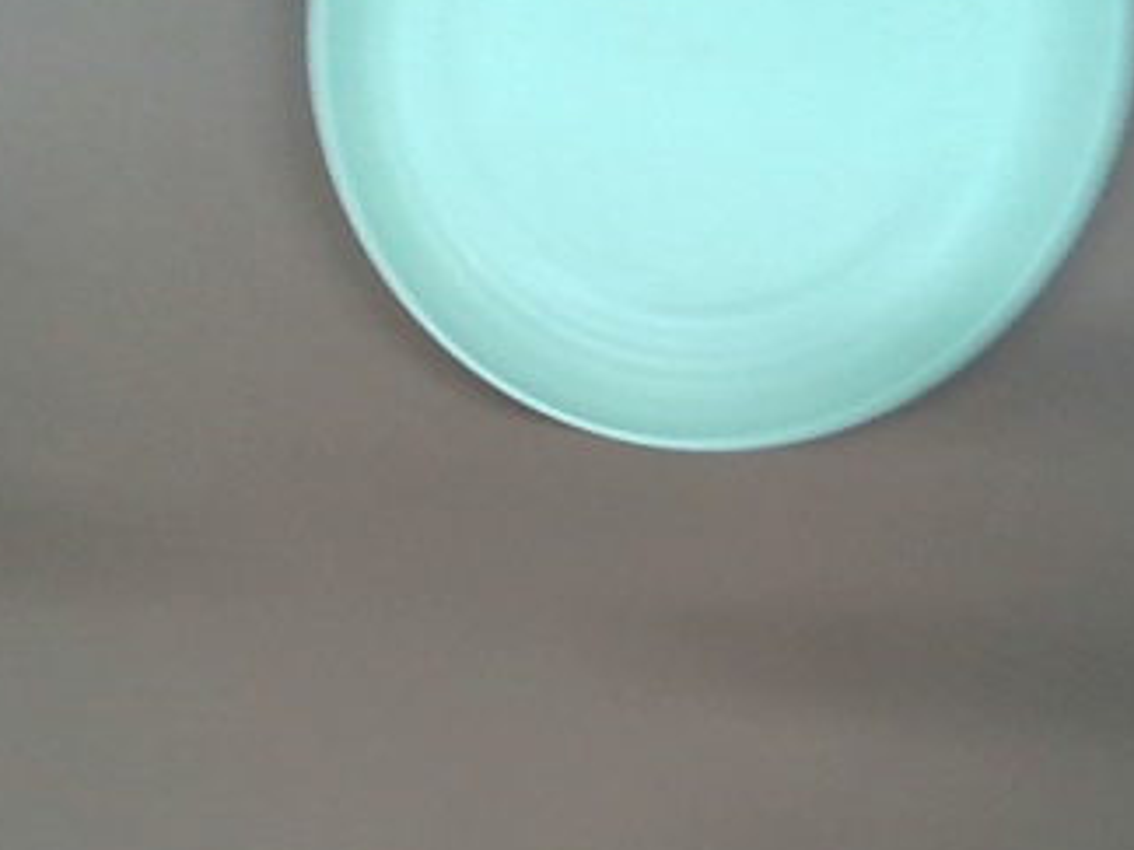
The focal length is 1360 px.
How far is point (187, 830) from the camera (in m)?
0.507
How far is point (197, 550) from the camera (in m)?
0.466
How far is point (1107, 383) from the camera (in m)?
0.426
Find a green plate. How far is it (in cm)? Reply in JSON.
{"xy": [726, 33], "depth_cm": 39.5}
